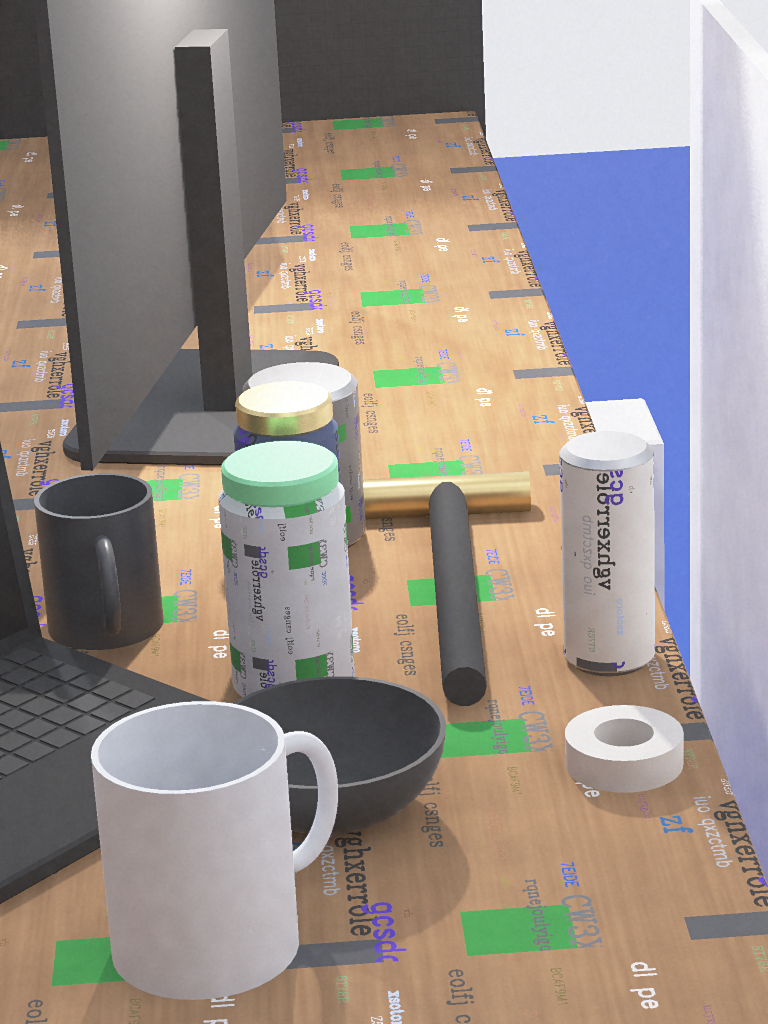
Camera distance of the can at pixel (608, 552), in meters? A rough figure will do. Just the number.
1.4
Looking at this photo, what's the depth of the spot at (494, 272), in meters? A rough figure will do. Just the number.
2.2
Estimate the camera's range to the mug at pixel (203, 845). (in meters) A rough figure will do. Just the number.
1.1
